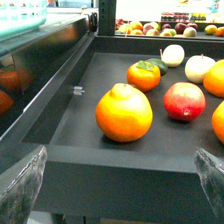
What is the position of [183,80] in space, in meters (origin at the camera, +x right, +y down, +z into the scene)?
(0.223, -0.099, 0.595)

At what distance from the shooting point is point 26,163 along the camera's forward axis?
7.9 centimetres

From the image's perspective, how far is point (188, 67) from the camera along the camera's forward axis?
54.3 centimetres

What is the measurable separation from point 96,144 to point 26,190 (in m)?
0.229

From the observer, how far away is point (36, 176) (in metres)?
0.086

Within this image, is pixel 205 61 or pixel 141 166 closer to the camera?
pixel 141 166

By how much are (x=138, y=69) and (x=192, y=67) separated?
0.168 m

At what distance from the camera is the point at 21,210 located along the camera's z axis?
2.96 inches

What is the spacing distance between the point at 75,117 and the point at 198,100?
0.777 ft

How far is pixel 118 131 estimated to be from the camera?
0.282 m

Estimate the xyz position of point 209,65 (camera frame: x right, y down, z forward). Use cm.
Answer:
(26.2, -12.3, 50.9)

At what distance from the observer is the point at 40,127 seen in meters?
0.262

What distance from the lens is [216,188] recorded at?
85mm

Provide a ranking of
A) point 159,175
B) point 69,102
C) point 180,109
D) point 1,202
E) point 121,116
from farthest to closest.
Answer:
1. point 69,102
2. point 180,109
3. point 121,116
4. point 159,175
5. point 1,202

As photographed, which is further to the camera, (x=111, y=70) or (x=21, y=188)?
(x=111, y=70)

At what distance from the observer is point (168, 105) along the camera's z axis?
0.361 meters
